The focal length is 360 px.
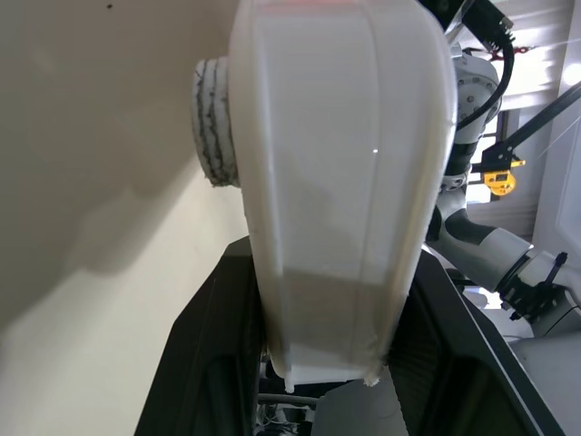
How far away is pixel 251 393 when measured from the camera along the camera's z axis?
2.42 inches

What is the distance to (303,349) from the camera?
0.074 m

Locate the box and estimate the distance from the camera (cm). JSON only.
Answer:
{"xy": [337, 182], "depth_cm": 5.8}

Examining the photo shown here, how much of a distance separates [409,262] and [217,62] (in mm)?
48

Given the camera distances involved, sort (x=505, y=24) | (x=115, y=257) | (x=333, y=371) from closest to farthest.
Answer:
(x=333, y=371) < (x=115, y=257) < (x=505, y=24)

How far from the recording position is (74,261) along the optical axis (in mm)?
98

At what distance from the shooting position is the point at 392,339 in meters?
0.073

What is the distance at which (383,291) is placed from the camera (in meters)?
0.064

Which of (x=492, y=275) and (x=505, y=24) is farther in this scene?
(x=492, y=275)

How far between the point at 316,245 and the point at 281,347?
26mm

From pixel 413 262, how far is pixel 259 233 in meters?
0.027

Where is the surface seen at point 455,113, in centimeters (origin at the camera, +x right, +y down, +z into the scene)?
(2.7, -1.7, 5.7)

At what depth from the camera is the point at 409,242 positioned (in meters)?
0.060

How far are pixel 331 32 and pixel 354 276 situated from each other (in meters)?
0.041

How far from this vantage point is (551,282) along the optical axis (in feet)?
1.118

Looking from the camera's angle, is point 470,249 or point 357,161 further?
point 470,249

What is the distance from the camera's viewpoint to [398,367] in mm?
72

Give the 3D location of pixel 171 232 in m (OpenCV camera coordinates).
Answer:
(-0.047, 0.005, 0.140)
